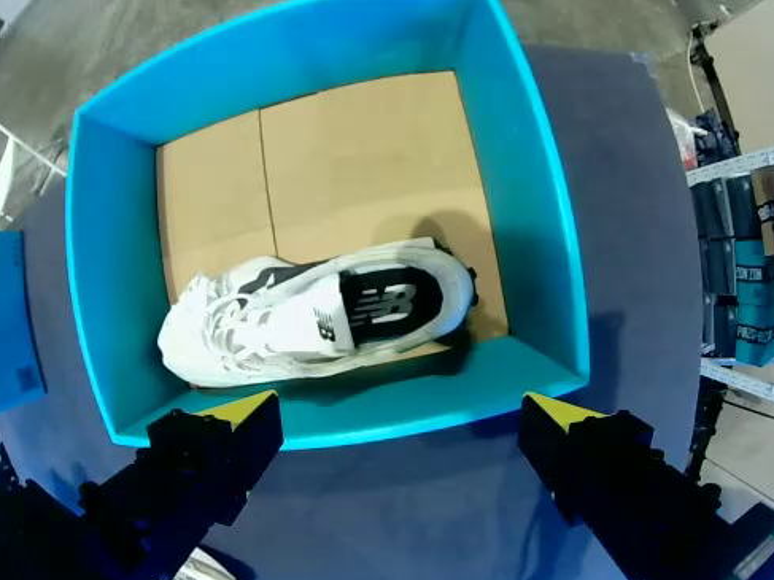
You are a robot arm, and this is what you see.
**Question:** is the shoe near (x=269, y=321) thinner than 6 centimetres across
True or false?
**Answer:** False.

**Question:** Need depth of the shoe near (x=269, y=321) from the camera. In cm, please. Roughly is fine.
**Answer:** 23

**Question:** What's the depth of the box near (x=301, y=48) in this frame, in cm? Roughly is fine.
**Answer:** 23

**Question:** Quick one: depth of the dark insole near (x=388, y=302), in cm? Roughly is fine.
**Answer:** 27

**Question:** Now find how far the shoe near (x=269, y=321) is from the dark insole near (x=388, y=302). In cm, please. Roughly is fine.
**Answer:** 10

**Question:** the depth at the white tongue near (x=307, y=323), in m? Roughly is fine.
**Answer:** 0.22

